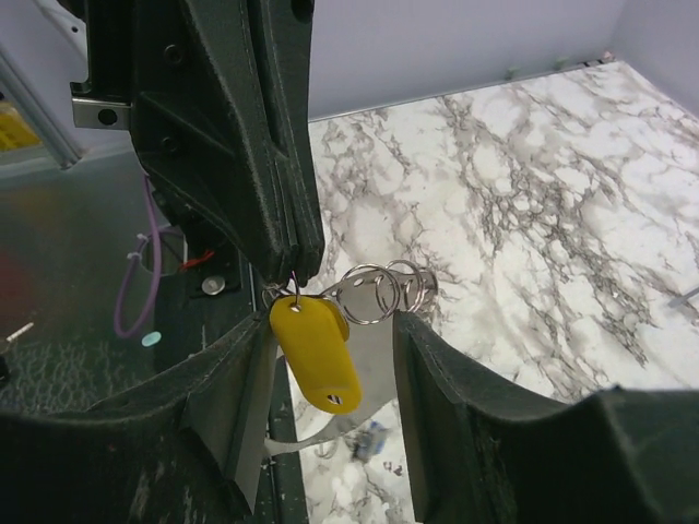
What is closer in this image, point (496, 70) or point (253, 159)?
point (253, 159)

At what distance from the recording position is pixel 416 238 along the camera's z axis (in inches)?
23.04

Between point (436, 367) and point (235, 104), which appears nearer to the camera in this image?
point (436, 367)

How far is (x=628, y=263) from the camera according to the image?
1.749ft

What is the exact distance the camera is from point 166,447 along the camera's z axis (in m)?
0.06

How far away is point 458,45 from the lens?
77.6 cm

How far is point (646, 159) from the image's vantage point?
2.097 feet

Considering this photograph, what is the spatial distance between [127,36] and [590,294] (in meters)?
0.53

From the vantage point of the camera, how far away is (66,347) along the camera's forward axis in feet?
1.73

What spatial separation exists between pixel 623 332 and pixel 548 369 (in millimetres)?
102

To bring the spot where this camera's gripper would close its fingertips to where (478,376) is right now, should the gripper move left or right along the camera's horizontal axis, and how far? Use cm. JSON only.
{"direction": "right", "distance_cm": 3.1}

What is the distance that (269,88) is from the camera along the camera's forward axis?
12.1 cm

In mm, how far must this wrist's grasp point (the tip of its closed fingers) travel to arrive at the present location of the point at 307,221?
44

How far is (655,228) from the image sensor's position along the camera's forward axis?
561 millimetres

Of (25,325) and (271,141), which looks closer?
(271,141)

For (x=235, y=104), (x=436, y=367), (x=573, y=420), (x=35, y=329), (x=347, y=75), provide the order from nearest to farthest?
(x=573, y=420) < (x=436, y=367) < (x=235, y=104) < (x=35, y=329) < (x=347, y=75)

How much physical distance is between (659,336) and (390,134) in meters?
0.48

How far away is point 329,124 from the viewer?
29.72 inches

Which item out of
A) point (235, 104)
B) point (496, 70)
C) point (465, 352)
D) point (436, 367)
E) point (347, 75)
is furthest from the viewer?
point (496, 70)

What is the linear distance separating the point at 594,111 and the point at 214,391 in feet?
2.69

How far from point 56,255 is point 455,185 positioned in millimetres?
600

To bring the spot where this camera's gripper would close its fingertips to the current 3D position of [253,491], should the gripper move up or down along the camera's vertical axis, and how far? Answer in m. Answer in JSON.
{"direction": "down", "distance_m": 0.041}

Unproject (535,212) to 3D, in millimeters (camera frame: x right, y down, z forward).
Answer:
(255, -74, 595)

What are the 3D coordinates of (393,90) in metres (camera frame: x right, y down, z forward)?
(0.078, -0.336, 0.818)

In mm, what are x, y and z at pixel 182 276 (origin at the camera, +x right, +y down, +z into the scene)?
(-230, 16, 577)

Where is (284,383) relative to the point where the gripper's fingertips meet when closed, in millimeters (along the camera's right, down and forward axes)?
(-71, 114, 331)

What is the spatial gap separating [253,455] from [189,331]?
452mm
